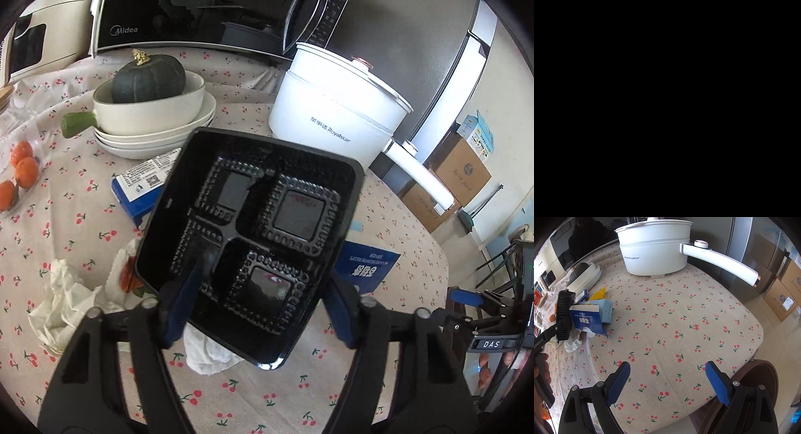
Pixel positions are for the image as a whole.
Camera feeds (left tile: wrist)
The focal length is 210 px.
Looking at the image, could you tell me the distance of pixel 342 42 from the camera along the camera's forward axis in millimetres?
429

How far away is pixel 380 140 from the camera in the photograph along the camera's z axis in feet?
0.893

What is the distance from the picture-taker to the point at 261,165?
0.126m

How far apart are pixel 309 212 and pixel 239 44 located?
0.337 m

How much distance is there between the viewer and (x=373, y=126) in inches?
9.63

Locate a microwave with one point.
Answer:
(200, 23)

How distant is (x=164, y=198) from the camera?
0.122 metres

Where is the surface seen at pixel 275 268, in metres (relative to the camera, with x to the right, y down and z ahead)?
(0.009, 0.032, 0.110)

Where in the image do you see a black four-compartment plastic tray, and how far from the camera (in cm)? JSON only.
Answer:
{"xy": [254, 234], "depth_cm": 11.7}

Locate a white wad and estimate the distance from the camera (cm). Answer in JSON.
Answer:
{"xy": [208, 350], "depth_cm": 10.4}

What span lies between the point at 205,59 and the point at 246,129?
157 mm

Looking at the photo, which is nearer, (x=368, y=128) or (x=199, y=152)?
(x=199, y=152)

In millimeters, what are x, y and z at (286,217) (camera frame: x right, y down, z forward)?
(16, 4, 115)

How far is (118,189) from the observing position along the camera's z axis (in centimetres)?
15.8

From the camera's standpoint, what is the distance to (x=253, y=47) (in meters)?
0.287

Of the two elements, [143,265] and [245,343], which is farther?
[143,265]

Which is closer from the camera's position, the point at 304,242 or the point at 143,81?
the point at 304,242

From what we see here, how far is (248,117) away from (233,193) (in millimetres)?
292

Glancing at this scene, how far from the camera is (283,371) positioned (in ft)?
0.414

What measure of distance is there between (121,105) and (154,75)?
53 millimetres

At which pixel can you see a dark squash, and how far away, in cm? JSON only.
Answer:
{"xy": [149, 79], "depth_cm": 16.8}

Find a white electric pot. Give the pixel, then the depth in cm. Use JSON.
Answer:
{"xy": [337, 110], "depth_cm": 24.3}
